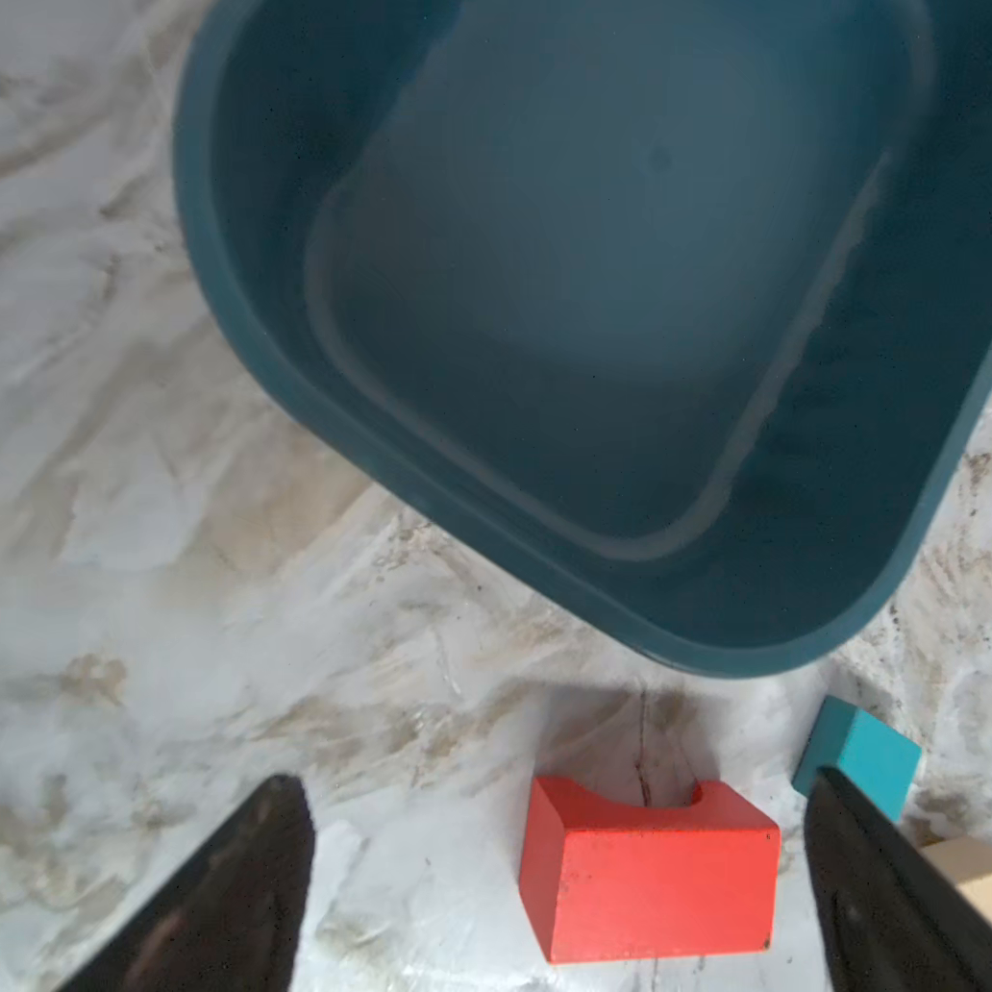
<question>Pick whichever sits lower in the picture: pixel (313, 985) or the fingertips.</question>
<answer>pixel (313, 985)</answer>
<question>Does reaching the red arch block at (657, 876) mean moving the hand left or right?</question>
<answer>right</answer>
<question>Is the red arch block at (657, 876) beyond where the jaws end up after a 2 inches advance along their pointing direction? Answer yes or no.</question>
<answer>no</answer>
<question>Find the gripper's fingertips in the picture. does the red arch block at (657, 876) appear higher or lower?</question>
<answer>lower</answer>
